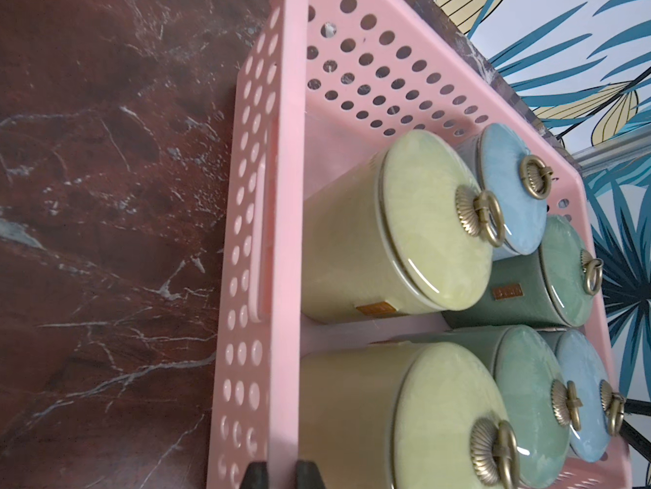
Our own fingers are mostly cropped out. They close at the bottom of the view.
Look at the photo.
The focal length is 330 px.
Along the approach axis only, how far from the fingertips to the yellow-green canister at (446,453)? (Unit: cm)

1.5

how much to nudge the hand left or right for the yellow-green canister at (446,453)
(Unit: cm)

right 5.7

